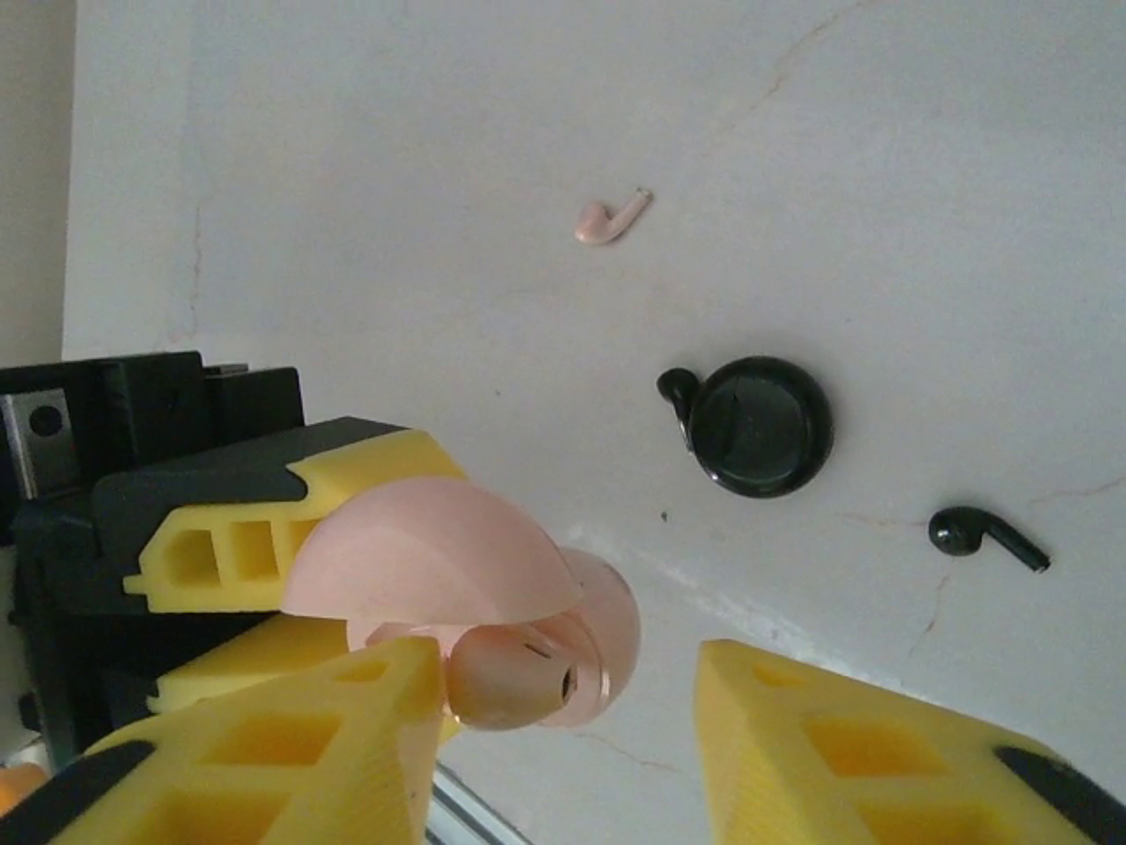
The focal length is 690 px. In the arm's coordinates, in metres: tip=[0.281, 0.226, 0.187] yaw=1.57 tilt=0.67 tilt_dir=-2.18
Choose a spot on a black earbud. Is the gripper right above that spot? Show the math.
Black earbud: pixel (956, 529)
Going straight down, the gripper lands at: (575, 666)
Offset right in the image ≈ 0.037 m
Offset up in the image ≈ -0.010 m, after correcting for the viewing angle (in raw pixels, the point is above the landing spot)
Image right, in the arm's axes = (cos(yaw), sin(yaw)) = (cos(1.57), sin(1.57)) = (0.001, 1.000)
Image up, in the arm's axes = (-sin(yaw), cos(yaw)) = (-1.000, 0.001)
Move = offset right * image right + offset up * image up = 0.037 * (0.001, 1.000) + (-0.010) * (-1.000, 0.001) = (0.010, 0.037) m
New position = tip + move = (0.281, 0.226) + (0.010, 0.037) = (0.291, 0.263) m
Distance to move = sqrt(0.010^2 + 0.037^2) = 0.038 m
Lined up (within 0.02 m)? 0.038 >= 0.02, so no
